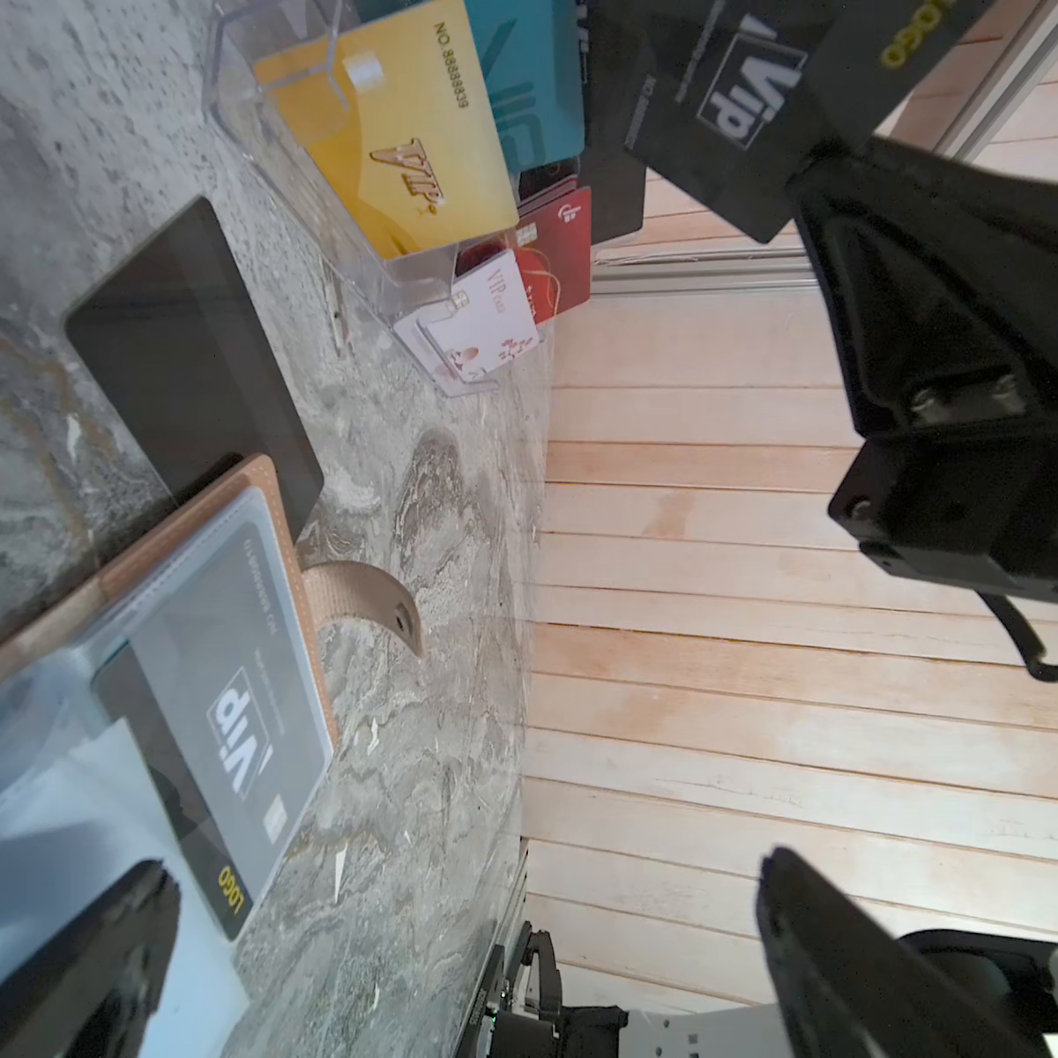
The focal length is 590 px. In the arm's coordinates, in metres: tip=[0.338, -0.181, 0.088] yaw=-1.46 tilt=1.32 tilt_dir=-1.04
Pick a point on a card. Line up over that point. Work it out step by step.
Card: pixel (400, 137)
Going straight down, the gripper lands at: (112, 831)
Offset right in the picture ≈ 0.075 m
Offset up in the picture ≈ 0.154 m
Picture right, in the arm's axes = (cos(yaw), sin(yaw)) = (cos(-1.46), sin(-1.46)) = (0.111, -0.994)
Picture up, in the arm's axes = (-sin(yaw), cos(yaw)) = (0.994, 0.111)
Move = offset right × picture right + offset up × picture up = 0.075 × (0.111, -0.994) + 0.154 × (0.994, 0.111) = (0.161, -0.057) m
Target = tip + move = (0.338, -0.181) + (0.161, -0.057) = (0.499, -0.238) m
Distance to move = √(0.161² + (-0.057)²) = 0.171 m
Lined up already (within 0.02 m)? 0.171 ≥ 0.02, so no
